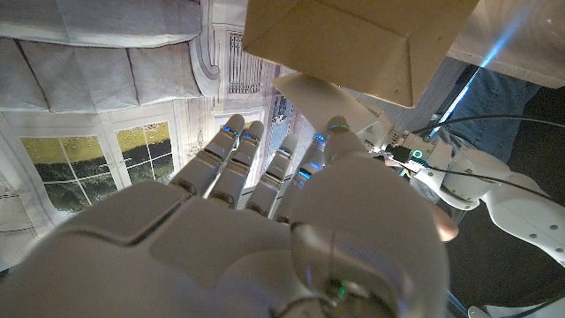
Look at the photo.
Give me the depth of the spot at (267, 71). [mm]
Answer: 801 millimetres
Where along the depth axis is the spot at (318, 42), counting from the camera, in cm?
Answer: 14.2 centimetres
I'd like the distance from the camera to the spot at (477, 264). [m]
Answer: 1.555 metres
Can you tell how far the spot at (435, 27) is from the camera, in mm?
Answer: 136 millimetres
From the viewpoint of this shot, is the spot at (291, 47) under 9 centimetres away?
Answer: No
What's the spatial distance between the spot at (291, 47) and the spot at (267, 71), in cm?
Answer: 71.7 centimetres
